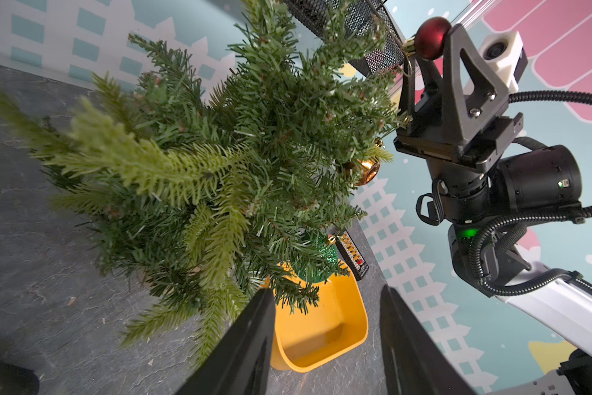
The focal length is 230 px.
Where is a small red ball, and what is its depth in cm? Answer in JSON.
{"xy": [429, 37], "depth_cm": 18.0}
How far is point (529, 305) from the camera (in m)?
0.248
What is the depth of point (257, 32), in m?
0.146
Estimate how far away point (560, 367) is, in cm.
23.5
